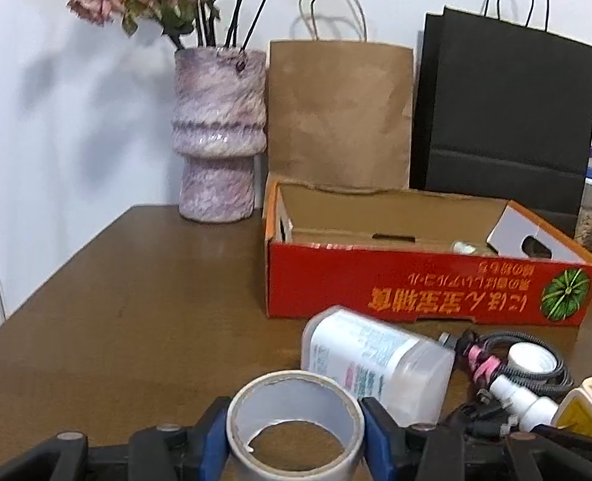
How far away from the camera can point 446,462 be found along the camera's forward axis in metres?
0.082

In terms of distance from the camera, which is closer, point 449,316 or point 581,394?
point 581,394

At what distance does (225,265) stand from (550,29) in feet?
2.120

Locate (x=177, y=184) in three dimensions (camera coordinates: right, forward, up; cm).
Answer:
(-19.5, 73.5, 9.4)

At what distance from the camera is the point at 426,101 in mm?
607

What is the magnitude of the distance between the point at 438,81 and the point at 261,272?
1.130 ft

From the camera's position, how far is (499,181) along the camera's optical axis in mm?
595

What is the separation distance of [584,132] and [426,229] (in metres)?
0.291

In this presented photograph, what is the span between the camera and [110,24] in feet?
2.112

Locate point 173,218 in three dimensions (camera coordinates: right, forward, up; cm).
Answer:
(-17.6, 64.4, 3.4)

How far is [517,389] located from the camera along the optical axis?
10.67 inches

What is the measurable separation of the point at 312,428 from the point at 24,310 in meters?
0.299

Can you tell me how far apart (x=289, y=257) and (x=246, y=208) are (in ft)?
0.972

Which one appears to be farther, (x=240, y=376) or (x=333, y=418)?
(x=240, y=376)

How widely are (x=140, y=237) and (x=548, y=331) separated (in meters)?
0.494

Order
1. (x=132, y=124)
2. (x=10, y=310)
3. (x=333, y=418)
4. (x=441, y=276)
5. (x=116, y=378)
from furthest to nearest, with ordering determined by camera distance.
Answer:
(x=10, y=310) > (x=132, y=124) > (x=441, y=276) > (x=116, y=378) > (x=333, y=418)

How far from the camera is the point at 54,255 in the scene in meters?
0.782

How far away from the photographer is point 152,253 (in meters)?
0.520

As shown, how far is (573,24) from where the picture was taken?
610mm

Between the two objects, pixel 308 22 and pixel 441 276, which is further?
pixel 308 22

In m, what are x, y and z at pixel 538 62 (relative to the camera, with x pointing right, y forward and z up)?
(0.335, 0.540, 0.260)

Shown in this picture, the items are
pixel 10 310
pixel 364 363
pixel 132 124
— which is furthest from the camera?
pixel 10 310

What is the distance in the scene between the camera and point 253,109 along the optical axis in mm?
594
